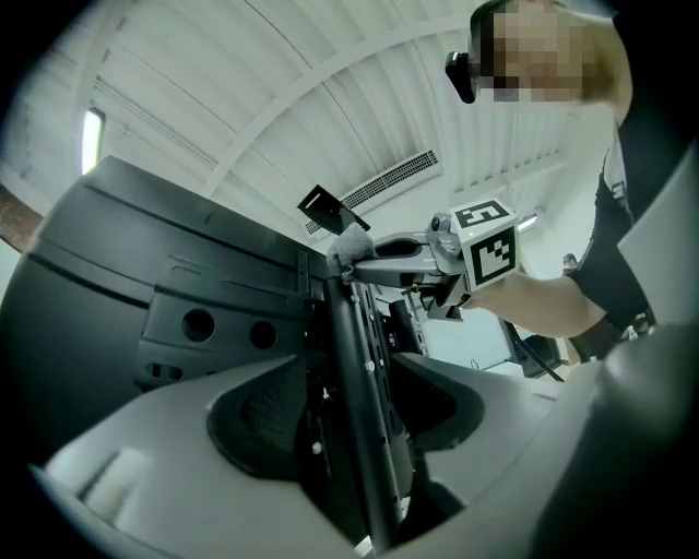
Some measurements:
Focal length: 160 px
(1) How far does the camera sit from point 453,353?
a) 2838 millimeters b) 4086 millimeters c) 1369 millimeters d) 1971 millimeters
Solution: a) 2838 millimeters
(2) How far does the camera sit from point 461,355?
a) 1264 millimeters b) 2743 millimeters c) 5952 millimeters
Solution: b) 2743 millimeters
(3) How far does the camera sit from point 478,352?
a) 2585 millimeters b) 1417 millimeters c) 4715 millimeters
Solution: a) 2585 millimeters
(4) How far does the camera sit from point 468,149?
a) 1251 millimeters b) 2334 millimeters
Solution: a) 1251 millimeters
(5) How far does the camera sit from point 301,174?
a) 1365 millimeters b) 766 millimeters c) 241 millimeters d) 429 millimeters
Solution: a) 1365 millimeters
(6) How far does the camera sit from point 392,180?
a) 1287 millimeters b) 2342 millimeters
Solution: a) 1287 millimeters
